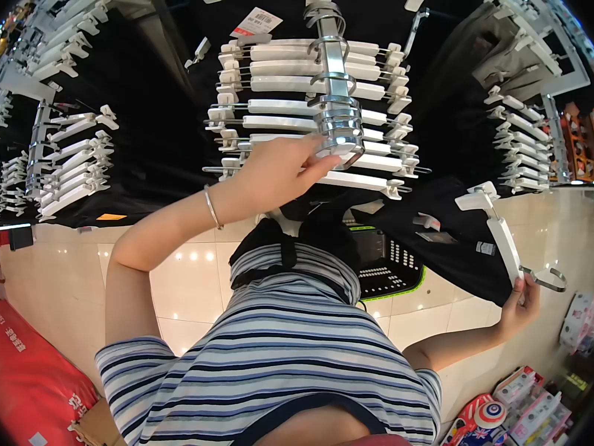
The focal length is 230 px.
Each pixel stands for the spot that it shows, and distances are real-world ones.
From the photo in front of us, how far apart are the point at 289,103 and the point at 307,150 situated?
103 millimetres

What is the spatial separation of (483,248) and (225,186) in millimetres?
396

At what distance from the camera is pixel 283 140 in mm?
213

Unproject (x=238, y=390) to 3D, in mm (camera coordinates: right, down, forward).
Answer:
(-50, 145, 154)

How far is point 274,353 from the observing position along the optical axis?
7.61 inches

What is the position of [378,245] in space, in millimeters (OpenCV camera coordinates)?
(548, 147, 1467)

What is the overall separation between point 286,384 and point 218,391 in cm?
6.1

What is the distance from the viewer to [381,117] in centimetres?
29.3

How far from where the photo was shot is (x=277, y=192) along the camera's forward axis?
0.227 meters

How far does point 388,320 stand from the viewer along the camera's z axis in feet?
5.008

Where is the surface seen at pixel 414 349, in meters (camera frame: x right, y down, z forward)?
(0.241, 0.258, 0.369)

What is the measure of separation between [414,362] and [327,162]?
15.88 inches

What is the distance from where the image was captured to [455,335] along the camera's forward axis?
34.1 centimetres

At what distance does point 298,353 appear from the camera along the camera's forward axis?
0.198 metres

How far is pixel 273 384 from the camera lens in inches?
6.47

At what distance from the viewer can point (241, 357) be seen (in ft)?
0.604

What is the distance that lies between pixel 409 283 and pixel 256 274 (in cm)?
97.2
